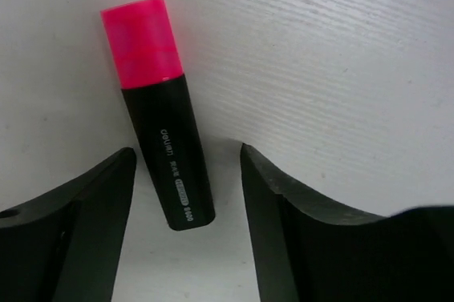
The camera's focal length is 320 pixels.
If you measured the pink-capped black highlighter at 137,27 with a tape, what would you get along its longest side in cm? Number only.
10.2

How wide does the pink-capped black highlighter at 137,27 measure in cm? Number only.
2.5

